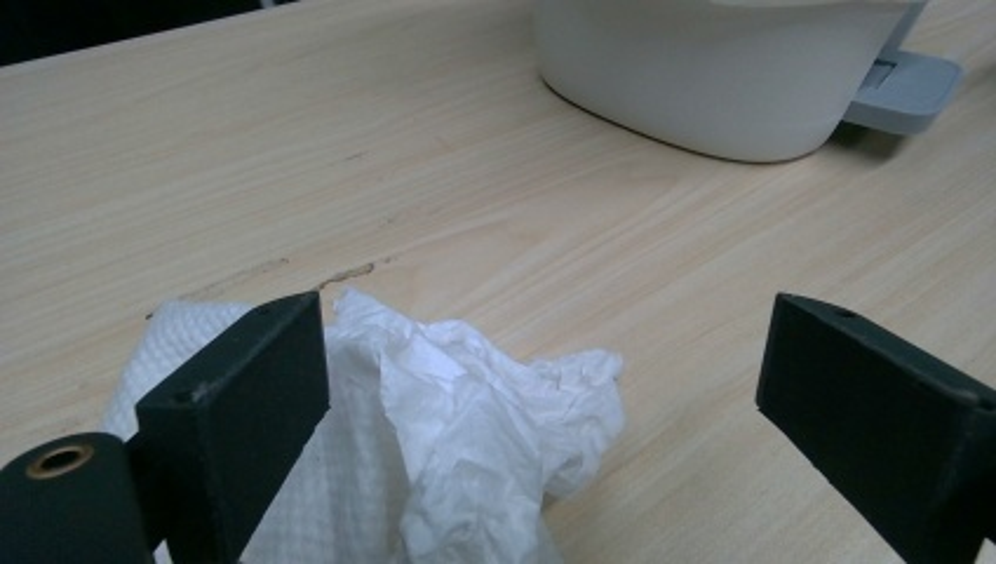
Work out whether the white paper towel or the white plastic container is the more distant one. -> the white plastic container
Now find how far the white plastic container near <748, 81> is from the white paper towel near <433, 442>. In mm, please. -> 207 mm
